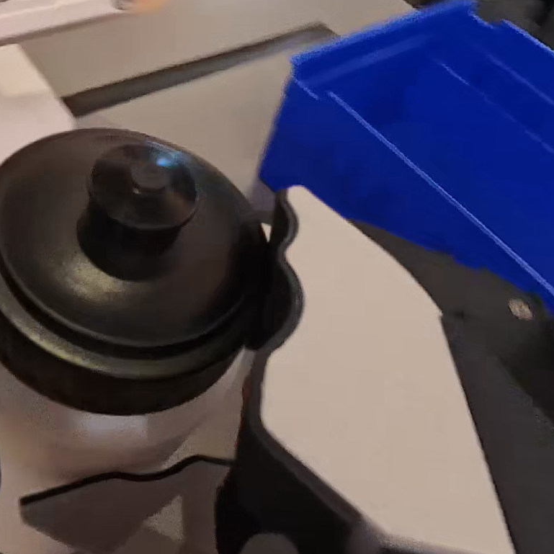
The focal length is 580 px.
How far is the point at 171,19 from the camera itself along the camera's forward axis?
51.9 centimetres

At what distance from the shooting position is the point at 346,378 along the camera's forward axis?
0.085 m

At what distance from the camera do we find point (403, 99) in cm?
54.2

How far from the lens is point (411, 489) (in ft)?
0.239

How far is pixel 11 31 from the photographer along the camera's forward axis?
24.8 centimetres

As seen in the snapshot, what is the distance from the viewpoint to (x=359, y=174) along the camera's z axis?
1.230ft

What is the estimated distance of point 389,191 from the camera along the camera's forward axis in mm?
366
